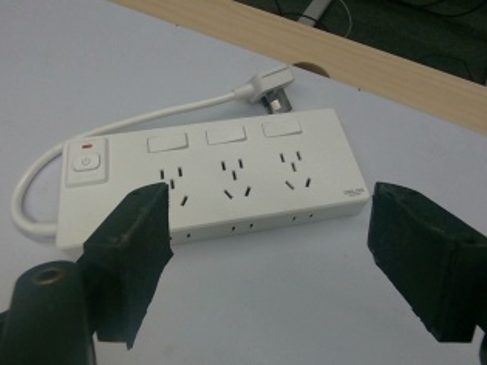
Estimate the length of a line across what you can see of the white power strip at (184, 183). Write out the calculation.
Actual span: about 21.1 cm
Edges: (60, 199), (356, 162)
Apparent span = sqrt((356 - 60)^2 + (199 - 162)^2) = 298 px
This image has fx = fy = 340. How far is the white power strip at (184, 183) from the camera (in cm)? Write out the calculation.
Distance = focal length * actual span / apparent span = 340 * 21.1 / 298 = 24.1 cm
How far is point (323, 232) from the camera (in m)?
0.25
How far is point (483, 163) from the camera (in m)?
0.28
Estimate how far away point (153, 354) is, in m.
0.20
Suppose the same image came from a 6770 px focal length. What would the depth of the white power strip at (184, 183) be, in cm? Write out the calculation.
Distance = focal length * actual span / apparent span = 6770 * 21.1 / 298 = 479.4 cm
